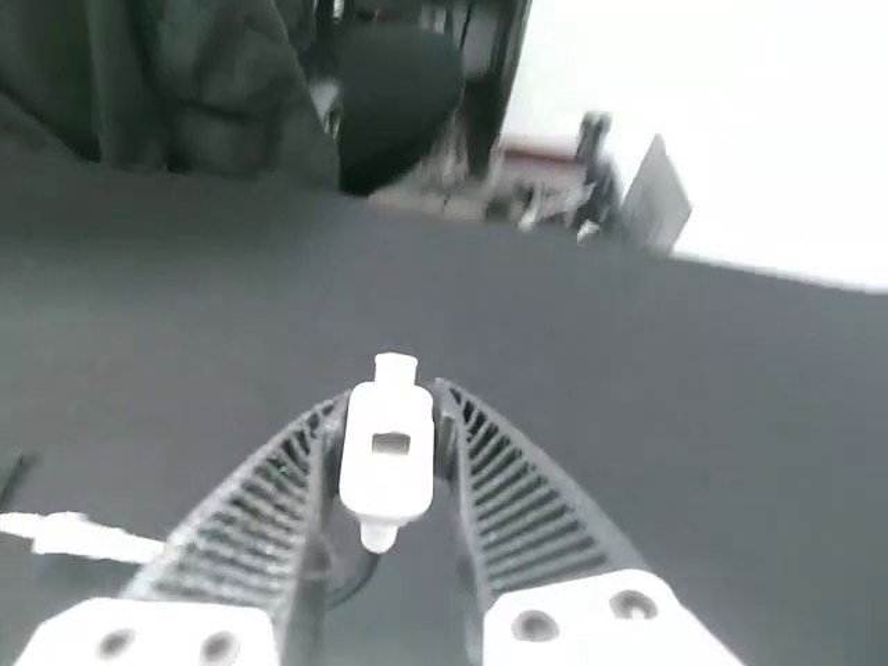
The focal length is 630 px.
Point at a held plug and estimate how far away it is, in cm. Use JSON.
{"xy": [382, 458], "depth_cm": 11.9}
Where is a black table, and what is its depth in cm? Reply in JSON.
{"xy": [694, 403], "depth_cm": 33.7}
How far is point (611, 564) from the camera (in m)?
0.086
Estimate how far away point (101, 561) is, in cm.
24.2
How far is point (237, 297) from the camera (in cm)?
34.9
